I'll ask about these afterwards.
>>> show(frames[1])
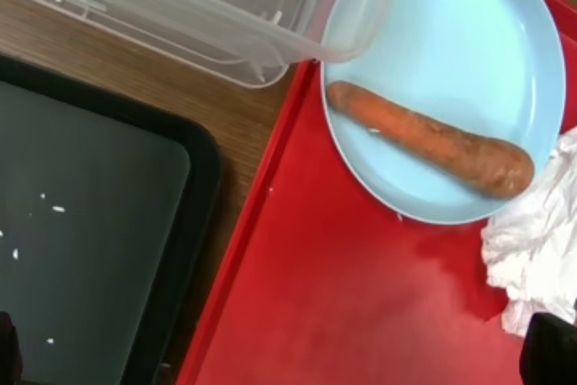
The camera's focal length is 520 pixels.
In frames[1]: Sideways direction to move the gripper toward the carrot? Right.
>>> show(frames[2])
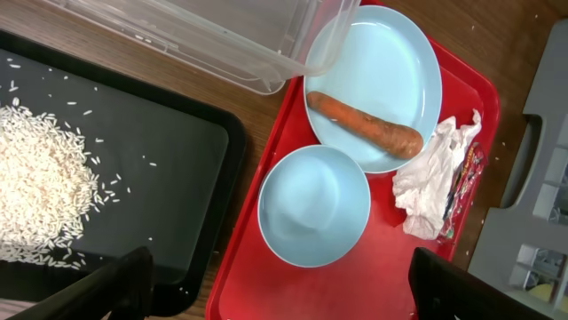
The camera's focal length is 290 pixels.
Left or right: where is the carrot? Right.
